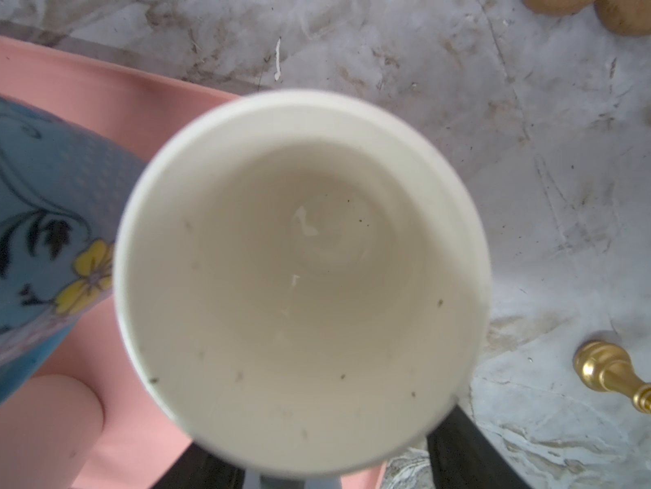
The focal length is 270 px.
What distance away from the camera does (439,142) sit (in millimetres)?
148

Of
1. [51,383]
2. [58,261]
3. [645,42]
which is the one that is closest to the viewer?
[58,261]

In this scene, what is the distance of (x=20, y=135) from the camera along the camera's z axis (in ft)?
0.250

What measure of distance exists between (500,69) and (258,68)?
0.128 m

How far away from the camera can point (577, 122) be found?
14.1 cm

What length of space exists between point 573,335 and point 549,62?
15.0 cm

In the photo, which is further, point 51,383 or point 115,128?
point 51,383

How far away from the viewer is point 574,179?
0.147m

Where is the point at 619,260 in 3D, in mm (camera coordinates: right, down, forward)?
(175, 9, 153)

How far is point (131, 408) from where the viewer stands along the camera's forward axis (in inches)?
7.47

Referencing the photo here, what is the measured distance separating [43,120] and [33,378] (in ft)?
0.585

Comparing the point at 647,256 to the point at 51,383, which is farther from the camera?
the point at 51,383

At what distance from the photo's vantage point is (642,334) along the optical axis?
16.0 cm

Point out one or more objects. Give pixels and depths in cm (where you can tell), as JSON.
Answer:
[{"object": "salmon-pink tray", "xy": [81, 97], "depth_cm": 15.3}, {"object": "light grey mug", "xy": [301, 254]}, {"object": "flowered blue mug", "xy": [18, 212], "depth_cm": 7.0}]

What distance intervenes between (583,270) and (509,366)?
71 mm

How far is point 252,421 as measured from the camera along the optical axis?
0.067 m

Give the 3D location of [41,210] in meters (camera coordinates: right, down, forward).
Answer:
(-0.073, -0.008, 0.074)

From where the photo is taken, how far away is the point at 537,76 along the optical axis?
0.138m
